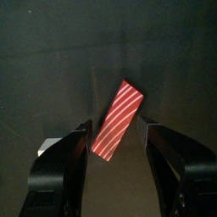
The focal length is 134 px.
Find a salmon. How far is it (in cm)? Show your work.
Location: (118, 119)
Opposite edges: (106, 115), (127, 126)
Apparent size = sqrt((127 - 106)**2 + (126 - 115)**2) = 24 px
Physical size ~ 2.4 cm
Distance = focal length * physical size / apparent size = 134 * 2.4 / 24 = 13.4 cm
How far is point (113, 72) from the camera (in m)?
0.134
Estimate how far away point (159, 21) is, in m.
0.117
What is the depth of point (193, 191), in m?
0.068
